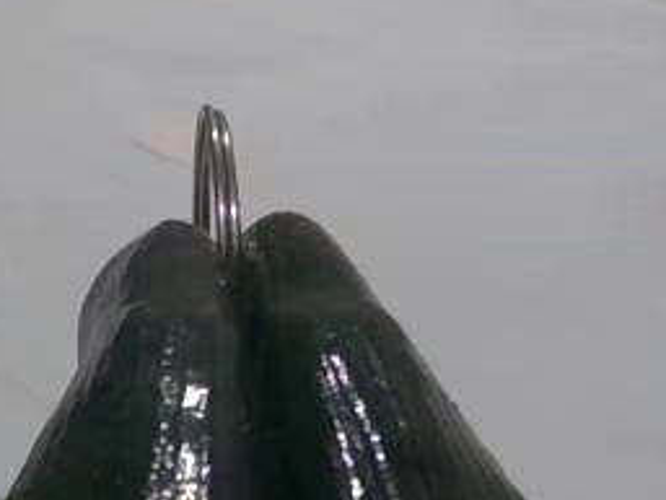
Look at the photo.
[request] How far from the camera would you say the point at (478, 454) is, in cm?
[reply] Around 7.0 cm
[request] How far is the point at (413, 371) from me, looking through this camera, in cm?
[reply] Around 7.3 cm
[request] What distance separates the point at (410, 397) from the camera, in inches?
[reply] Around 2.8 in
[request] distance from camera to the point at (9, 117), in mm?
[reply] Around 463 mm
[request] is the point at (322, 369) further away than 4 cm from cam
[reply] Yes
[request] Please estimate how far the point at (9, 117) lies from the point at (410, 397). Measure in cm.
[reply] Around 42.7 cm
